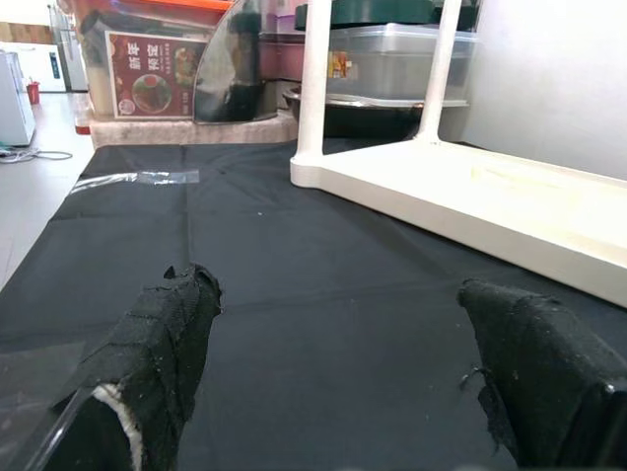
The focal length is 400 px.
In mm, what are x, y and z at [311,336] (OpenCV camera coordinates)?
(-2, 72, 286)

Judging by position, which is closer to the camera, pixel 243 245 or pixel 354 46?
pixel 243 245

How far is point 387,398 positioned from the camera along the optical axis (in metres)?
0.237

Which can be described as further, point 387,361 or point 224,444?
point 387,361

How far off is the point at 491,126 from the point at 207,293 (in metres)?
0.899

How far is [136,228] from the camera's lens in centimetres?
42.6

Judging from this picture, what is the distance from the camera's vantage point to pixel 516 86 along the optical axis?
2.606 feet

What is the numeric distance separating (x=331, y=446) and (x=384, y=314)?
0.421 feet

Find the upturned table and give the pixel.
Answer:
(491, 200)

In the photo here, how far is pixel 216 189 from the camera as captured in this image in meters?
0.549

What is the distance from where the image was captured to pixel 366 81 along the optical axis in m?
0.814

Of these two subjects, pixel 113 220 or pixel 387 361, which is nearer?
pixel 387 361

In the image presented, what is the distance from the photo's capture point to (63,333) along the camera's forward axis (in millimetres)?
272

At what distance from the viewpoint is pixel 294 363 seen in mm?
259

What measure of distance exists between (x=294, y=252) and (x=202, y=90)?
2.347 feet

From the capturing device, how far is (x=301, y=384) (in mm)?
243

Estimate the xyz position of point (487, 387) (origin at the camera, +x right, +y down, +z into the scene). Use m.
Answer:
(0.039, 0.034, 0.090)
